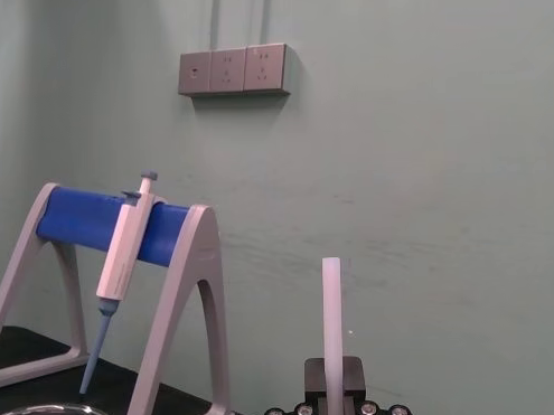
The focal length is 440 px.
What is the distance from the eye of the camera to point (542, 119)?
2.020 ft

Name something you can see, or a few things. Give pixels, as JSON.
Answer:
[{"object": "rod", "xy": [332, 327]}]

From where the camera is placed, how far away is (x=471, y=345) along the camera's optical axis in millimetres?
662

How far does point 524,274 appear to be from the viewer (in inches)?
24.62

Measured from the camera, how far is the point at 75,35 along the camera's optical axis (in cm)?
120.9

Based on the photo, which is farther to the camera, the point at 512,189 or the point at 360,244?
the point at 360,244

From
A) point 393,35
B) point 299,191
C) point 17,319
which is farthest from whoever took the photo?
point 17,319

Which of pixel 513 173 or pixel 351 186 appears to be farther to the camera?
pixel 351 186

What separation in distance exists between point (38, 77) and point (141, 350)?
2.728ft

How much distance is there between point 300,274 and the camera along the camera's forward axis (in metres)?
0.830

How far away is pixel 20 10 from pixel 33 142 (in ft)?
1.320

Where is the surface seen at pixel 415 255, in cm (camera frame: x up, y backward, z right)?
(-8.0, -71.3, 22.9)

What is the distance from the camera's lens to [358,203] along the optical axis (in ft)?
2.524

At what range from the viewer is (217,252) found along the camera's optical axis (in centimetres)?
49.8

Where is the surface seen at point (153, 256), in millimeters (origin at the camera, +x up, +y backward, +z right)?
(-54, -495, -135)

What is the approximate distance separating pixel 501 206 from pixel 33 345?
780 mm

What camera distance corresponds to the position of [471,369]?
661 millimetres

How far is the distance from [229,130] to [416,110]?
1.276ft
